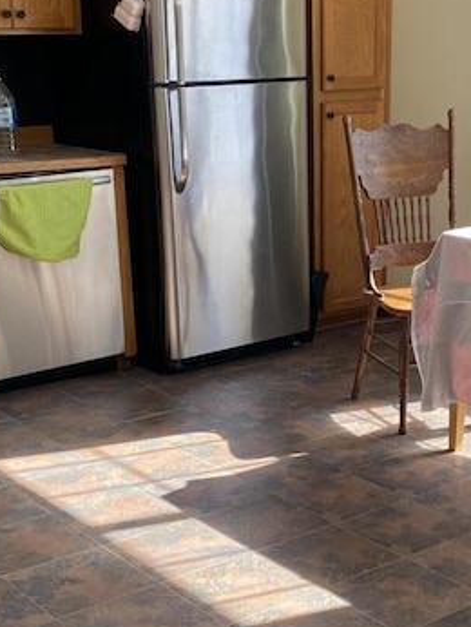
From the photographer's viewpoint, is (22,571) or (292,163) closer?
(22,571)

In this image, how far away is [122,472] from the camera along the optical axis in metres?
3.71

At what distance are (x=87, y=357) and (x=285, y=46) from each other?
153 centimetres

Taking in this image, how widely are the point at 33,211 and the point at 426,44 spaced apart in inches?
79.9

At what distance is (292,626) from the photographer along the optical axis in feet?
8.83

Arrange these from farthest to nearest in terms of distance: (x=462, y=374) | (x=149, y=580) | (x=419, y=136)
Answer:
(x=419, y=136) > (x=462, y=374) > (x=149, y=580)

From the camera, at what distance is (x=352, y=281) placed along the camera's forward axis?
543 cm

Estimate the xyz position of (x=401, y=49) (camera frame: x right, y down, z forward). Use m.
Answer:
(0.77, -1.22, 5.44)

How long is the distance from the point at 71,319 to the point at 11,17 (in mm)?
1214

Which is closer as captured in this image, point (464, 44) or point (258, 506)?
point (258, 506)

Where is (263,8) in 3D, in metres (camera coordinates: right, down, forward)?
(0.12, -1.24, 4.80)

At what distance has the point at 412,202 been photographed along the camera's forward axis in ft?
15.1

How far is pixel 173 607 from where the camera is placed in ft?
9.21

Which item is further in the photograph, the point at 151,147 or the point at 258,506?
the point at 151,147

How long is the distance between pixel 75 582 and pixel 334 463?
107cm

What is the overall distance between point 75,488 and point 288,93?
2106 mm

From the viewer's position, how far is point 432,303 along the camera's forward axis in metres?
3.66

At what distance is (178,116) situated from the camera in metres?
4.60

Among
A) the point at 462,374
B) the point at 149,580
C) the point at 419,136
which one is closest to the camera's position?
the point at 149,580

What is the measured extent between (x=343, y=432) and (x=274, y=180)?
1.35 metres

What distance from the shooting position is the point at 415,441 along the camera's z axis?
3899 millimetres

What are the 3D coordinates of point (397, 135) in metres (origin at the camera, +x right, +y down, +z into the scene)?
(0.61, -0.66, 4.34)

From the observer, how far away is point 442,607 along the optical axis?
2757mm
